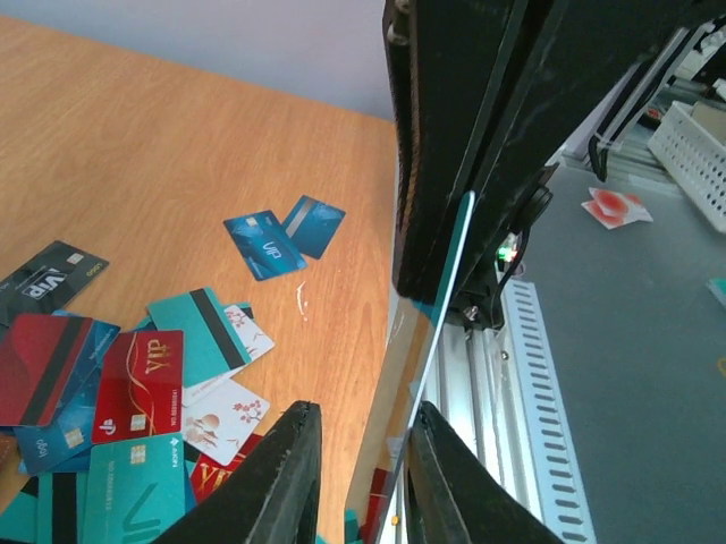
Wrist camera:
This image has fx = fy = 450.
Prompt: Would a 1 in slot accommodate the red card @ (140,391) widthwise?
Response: No.

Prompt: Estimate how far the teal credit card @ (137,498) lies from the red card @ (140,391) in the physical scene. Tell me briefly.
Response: Looks like 2.7 in.

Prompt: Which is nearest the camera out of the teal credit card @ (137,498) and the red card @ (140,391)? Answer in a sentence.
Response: The teal credit card is in front.

